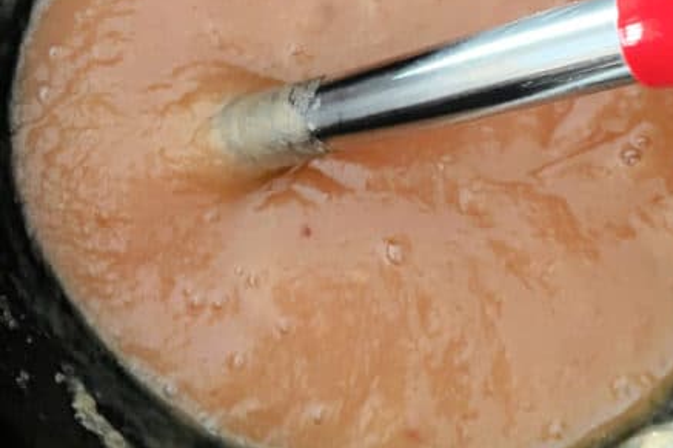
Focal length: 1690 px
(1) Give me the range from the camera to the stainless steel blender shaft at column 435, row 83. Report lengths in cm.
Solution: 48.7 cm.
